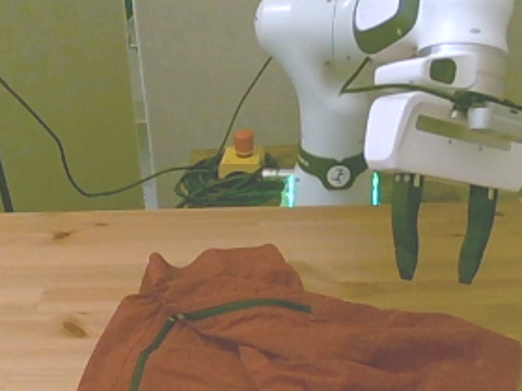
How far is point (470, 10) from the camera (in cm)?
67.4
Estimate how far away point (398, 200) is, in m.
0.70
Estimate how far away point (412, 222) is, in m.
0.69
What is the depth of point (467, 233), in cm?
74.8
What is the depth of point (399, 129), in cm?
65.6
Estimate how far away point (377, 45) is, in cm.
75.6
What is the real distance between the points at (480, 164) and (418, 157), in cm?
8.3
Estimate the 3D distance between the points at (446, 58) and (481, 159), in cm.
11.0
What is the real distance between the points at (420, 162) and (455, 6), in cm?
15.0
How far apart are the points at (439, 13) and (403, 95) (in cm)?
10.3
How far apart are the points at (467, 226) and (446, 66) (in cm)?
17.3
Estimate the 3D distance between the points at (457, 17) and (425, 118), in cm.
9.8
